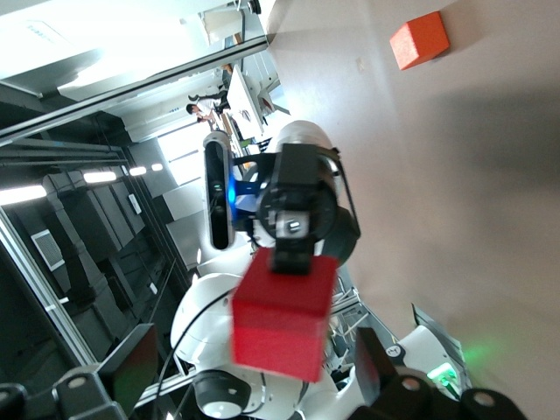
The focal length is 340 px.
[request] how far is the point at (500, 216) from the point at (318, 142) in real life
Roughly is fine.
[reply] About 29 cm.
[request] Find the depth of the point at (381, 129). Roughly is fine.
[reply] About 72 cm.
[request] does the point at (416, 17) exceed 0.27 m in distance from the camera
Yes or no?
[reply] Yes.
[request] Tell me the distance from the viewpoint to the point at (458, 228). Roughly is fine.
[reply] About 59 cm.
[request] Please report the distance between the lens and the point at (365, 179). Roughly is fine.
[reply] About 91 cm.
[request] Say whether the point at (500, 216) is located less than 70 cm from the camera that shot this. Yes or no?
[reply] Yes.
